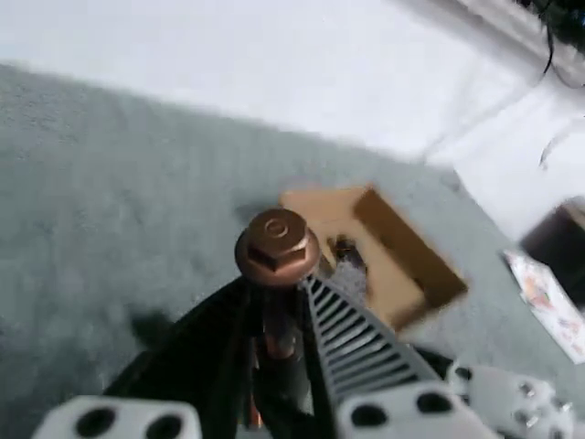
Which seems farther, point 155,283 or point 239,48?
point 239,48

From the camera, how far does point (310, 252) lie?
0.355ft

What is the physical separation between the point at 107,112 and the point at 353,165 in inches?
10.44

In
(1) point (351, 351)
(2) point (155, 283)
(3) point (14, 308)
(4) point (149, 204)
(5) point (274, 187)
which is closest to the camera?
(1) point (351, 351)

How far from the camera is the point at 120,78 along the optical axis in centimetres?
38.9

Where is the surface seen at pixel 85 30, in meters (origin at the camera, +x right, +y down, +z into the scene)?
(-0.196, -0.180, 0.391)

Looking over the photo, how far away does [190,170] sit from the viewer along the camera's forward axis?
1.132 feet

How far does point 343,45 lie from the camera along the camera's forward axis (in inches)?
20.63

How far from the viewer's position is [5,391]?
7.27 inches

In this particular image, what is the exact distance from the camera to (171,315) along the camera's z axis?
247mm

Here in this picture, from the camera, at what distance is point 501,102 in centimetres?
73.7

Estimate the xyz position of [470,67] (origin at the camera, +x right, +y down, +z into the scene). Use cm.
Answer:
(27.8, -24.0, 64.7)

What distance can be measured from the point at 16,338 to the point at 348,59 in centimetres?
48.5

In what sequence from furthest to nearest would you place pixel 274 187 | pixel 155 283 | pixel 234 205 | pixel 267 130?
pixel 267 130, pixel 274 187, pixel 234 205, pixel 155 283

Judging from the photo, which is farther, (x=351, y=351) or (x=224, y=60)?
(x=224, y=60)

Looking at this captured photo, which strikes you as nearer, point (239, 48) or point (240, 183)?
point (240, 183)

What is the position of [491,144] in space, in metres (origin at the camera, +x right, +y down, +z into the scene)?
(0.387, -0.150, 0.806)

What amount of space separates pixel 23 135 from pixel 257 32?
0.274m

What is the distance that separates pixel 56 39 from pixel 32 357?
31.4 centimetres

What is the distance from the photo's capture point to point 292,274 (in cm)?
10.5

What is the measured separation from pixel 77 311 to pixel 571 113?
3.137ft

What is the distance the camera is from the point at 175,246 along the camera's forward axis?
0.284 meters

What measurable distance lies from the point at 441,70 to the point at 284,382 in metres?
0.617
